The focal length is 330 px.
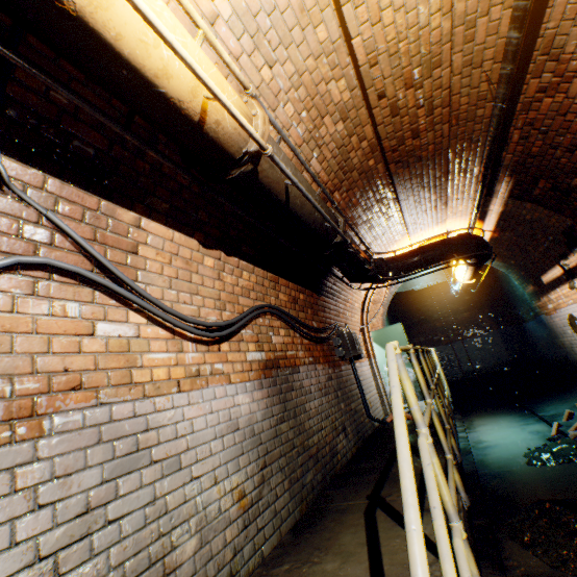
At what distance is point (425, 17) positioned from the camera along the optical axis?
2.87 meters

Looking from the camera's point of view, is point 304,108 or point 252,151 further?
point 304,108

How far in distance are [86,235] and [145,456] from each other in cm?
131

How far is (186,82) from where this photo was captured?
160 centimetres

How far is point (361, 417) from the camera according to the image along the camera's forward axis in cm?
608

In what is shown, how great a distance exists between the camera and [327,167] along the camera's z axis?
4.25m

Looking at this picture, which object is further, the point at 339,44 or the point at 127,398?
the point at 339,44

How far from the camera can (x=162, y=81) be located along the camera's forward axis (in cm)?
152

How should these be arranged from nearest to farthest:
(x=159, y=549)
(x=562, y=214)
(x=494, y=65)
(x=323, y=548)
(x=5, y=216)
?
1. (x=5, y=216)
2. (x=159, y=549)
3. (x=323, y=548)
4. (x=494, y=65)
5. (x=562, y=214)

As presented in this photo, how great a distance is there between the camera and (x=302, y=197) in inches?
115

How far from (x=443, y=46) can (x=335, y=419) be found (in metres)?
4.52

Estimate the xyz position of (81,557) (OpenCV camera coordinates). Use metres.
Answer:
(-0.91, 1.18, 1.40)

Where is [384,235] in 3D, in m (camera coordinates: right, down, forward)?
(2.08, -1.14, 7.37)

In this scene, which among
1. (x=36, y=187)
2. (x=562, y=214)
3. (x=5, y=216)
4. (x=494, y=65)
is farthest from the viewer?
(x=562, y=214)

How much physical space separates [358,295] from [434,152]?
388 cm

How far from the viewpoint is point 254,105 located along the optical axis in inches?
84.1

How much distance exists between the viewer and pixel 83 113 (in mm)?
1818

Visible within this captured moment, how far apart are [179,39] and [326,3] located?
1.74 meters

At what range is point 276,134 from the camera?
3280 millimetres

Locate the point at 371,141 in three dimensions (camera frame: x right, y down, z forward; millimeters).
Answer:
(1056, -1893, 4363)

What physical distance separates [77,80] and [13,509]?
2.06 meters

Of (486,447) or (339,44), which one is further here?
(486,447)

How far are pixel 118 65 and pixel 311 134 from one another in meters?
2.59
